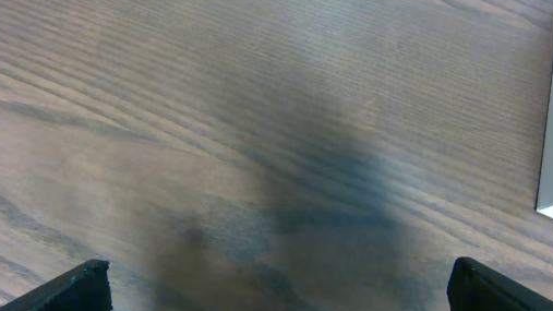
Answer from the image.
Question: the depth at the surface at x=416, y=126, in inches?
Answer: 8.7 inches

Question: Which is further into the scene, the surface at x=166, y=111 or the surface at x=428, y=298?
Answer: The surface at x=166, y=111

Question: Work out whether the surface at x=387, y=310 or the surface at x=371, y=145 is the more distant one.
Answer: The surface at x=371, y=145

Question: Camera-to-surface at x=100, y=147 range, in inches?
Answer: 7.7 inches

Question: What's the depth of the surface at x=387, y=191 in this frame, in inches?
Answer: 7.9 inches

